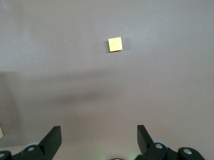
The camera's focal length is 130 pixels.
sideways and vertical correction to aim the gripper at the block @ column 114, row 44 in centimeters? A rough figure will do.
Right by 4 cm / up by 16 cm
How much does the wrist need to advance for the fingertips to be even with the block @ column 114, row 44 in centimeters? A rough figure will do.
37 cm
